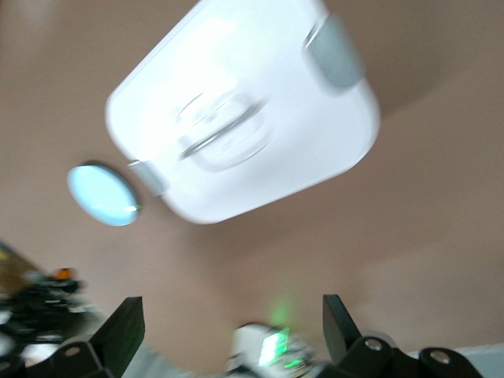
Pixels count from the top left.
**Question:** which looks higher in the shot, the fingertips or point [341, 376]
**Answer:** the fingertips

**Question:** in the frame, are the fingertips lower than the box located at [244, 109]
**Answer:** yes

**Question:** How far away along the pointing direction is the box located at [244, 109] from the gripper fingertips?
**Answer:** 21.3 cm

